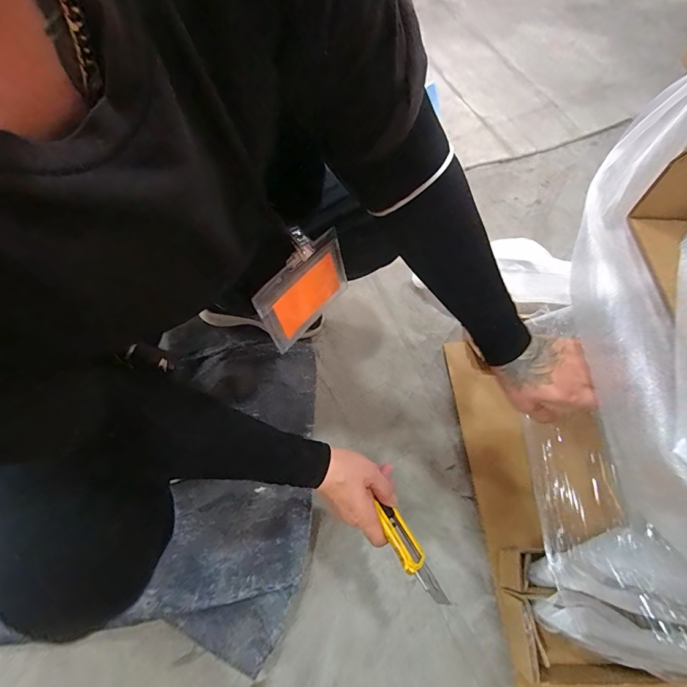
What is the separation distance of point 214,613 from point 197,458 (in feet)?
1.123

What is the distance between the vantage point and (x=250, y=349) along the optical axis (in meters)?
0.780

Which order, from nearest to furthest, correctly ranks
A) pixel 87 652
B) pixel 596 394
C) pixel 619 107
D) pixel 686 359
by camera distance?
pixel 686 359 → pixel 596 394 → pixel 87 652 → pixel 619 107

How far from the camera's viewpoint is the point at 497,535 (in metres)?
0.671

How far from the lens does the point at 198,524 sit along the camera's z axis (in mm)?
649

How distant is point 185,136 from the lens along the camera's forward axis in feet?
0.621

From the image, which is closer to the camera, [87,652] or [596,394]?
[596,394]

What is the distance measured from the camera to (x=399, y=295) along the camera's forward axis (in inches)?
33.12

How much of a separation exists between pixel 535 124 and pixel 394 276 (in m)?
0.719

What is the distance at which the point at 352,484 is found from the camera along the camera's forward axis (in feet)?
1.408

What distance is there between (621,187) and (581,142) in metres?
0.910

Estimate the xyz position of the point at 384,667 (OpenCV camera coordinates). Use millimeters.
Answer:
(63, 496, 598)

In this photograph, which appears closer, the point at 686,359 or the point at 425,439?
the point at 686,359

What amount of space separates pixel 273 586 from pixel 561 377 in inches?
20.55

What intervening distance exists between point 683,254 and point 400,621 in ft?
2.077

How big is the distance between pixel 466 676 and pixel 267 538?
14.41 inches

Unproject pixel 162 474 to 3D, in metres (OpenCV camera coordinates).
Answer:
(-0.176, 0.127, 0.375)

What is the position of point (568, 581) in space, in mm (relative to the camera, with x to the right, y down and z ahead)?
(312, 329, 537)

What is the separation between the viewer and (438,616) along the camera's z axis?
1.964ft

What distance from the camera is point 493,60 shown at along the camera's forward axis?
1248mm

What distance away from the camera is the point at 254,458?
1.371 ft

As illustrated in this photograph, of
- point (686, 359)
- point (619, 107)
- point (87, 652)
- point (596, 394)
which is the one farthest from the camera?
point (619, 107)

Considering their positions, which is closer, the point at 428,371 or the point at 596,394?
the point at 596,394
